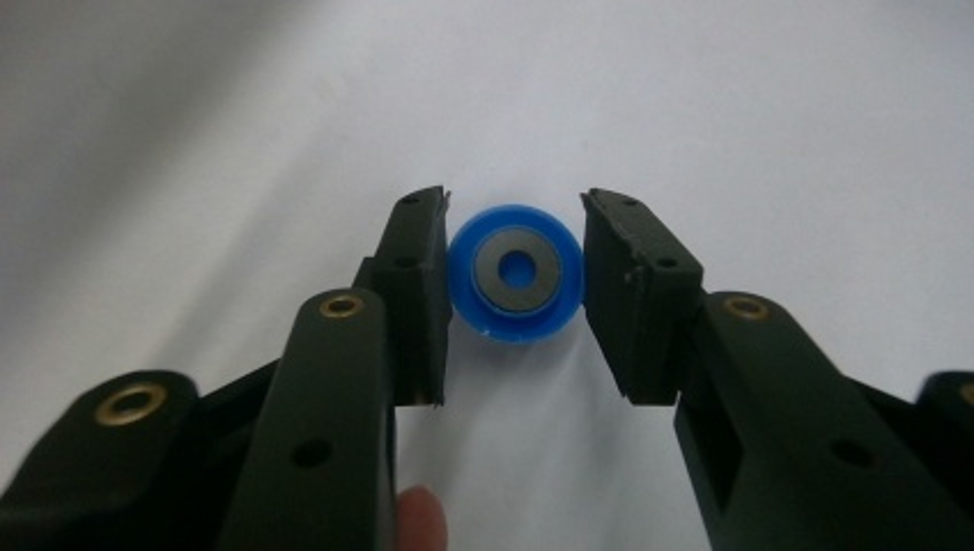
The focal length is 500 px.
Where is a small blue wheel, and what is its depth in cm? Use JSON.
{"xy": [513, 313], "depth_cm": 9.6}
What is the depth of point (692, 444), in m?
0.075
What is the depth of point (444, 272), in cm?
9.6
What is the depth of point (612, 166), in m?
0.136
